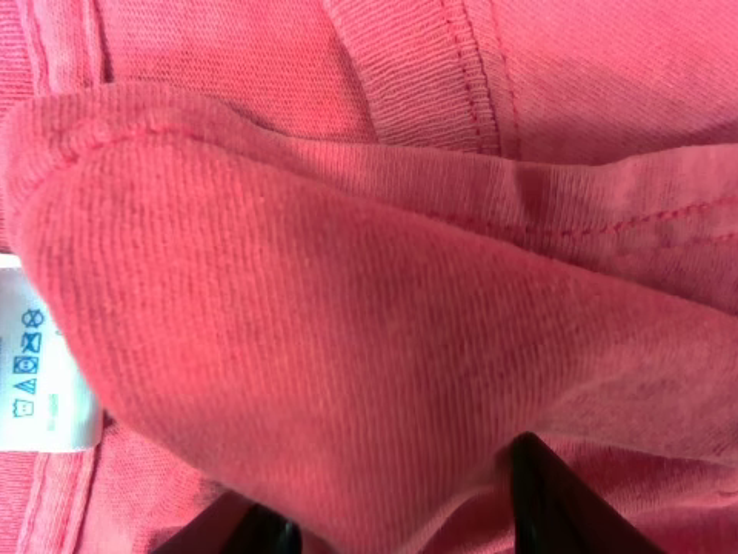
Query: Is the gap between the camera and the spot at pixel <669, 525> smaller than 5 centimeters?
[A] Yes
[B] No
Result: [B] No
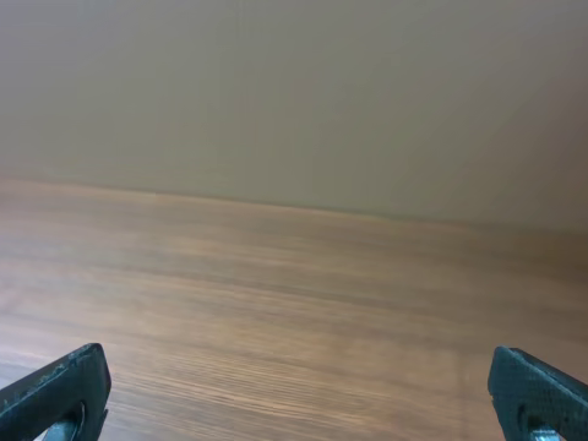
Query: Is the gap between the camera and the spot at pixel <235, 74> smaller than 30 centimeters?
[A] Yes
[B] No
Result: [B] No
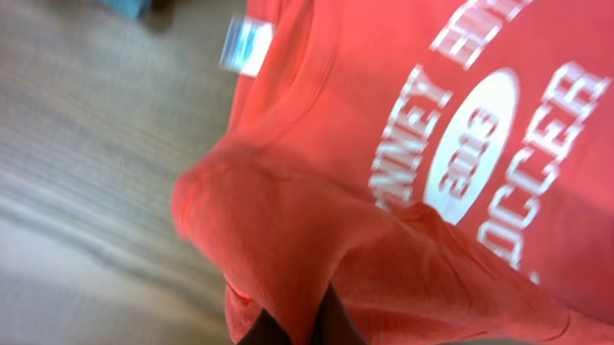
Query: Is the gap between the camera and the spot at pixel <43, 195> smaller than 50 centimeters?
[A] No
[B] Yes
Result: [B] Yes
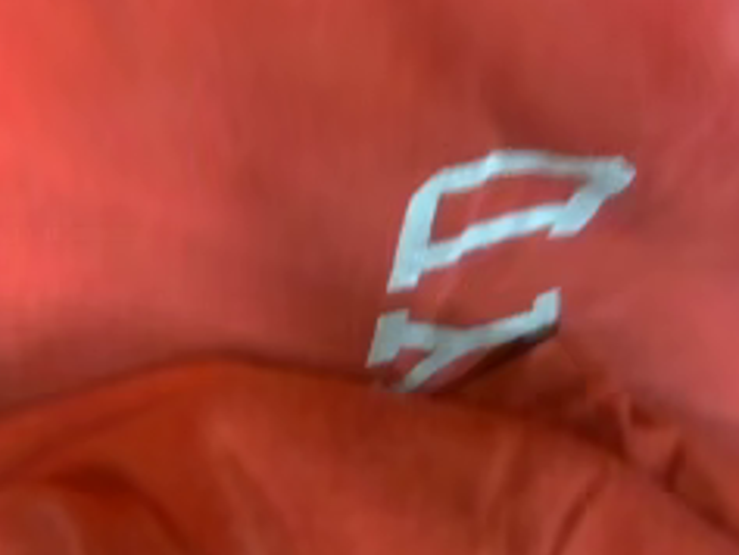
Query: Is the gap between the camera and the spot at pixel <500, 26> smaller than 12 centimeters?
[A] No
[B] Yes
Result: [A] No
